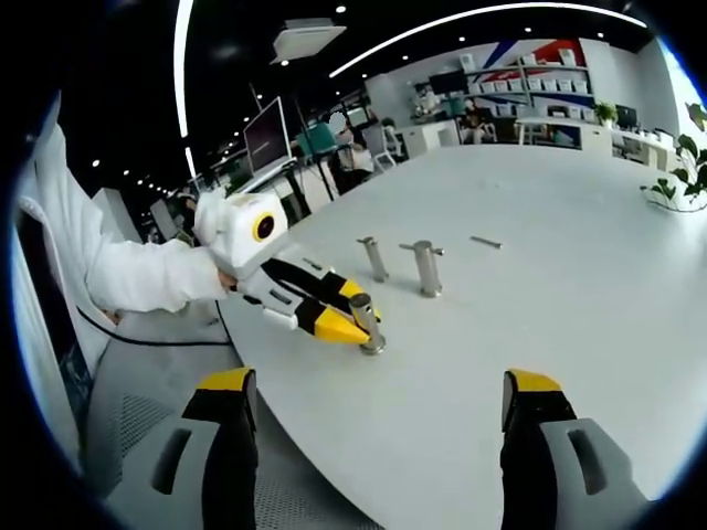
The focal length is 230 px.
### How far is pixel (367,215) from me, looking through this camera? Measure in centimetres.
53.3

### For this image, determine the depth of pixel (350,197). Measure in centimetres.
71.3

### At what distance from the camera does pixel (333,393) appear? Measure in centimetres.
20.0

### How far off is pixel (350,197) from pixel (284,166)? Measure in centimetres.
24.6

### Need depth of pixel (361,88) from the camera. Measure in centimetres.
439.1

